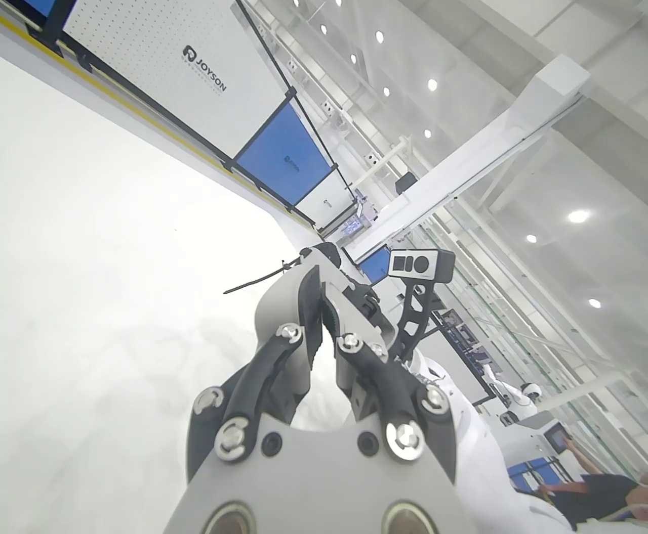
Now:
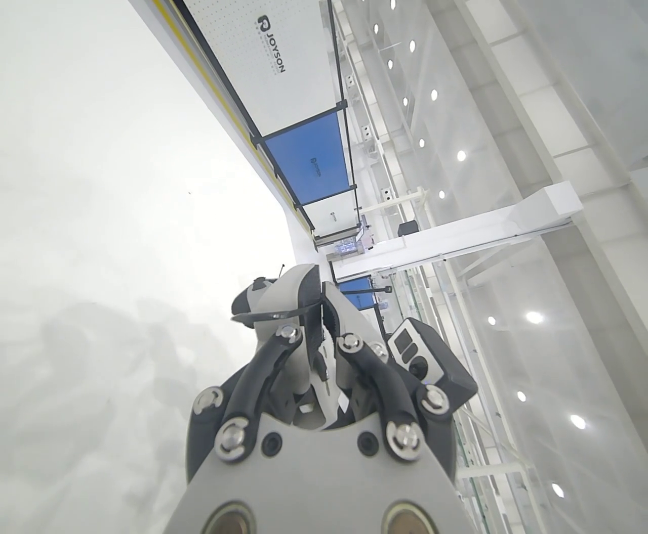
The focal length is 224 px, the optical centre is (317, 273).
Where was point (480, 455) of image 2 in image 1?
[571, 377]
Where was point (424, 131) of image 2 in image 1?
[385, 78]
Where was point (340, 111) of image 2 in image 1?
[292, 100]
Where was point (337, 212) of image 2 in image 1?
[329, 197]
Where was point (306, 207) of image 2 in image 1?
[298, 206]
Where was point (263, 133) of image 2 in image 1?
[232, 155]
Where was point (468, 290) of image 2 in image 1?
[493, 217]
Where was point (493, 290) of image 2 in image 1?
[521, 206]
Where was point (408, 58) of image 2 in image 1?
[339, 14]
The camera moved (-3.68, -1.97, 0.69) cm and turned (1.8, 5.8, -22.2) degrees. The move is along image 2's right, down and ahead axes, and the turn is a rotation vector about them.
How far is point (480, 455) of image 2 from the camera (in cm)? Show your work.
Same point in image 1: (571, 377)
Lens distortion: small
Corrected for the turn = (571, 377) rotated by (-1.8, -5.8, 22.2) degrees = (476, 454)
Shift in x = 476 - 480 = -4 px, too small to triangulate
Depth: about 416.2 cm
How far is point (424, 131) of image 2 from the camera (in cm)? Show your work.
Same point in image 1: (385, 78)
Lens distortion: small
Corrected for the turn = (385, 78) rotated by (-1.8, -5.8, 22.2) degrees = (422, 130)
Shift in x = 422 - 424 = -2 px, too small to triangulate
Depth: about 445.4 cm
